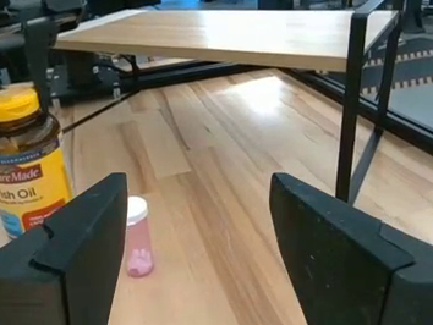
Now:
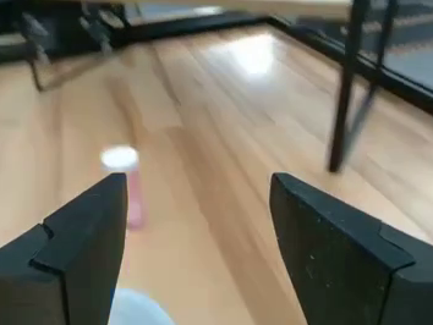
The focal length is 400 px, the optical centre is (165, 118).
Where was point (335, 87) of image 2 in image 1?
[340, 132]
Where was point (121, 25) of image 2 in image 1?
[131, 68]
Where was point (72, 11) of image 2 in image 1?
[84, 58]
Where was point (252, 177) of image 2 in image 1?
[258, 222]
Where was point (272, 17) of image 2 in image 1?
[276, 66]
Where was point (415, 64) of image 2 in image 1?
[425, 98]
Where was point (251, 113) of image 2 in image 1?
[258, 157]
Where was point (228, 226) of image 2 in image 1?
[236, 274]
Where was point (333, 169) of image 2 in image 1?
hidden
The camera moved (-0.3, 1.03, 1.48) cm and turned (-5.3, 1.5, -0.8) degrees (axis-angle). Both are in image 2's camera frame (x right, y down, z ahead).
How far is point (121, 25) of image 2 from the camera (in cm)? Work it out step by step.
Match in image 1: (131, 68)
Lens distortion: small
With the camera's turn undone = (131, 68) rotated by (5.3, -1.5, 0.8) degrees = (121, 29)
Shift in y = 29 - 25 = 4 px, too small to triangulate
Depth by eye ≈ 69.4 cm
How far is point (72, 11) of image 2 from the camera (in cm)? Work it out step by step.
Match in image 1: (84, 58)
Lens distortion: small
With the camera's turn undone = (84, 58) rotated by (5.3, -1.5, 0.8) degrees = (73, 18)
Shift in y = 18 - 11 = 7 px, too small to triangulate
Depth by eye ≈ 65.9 cm
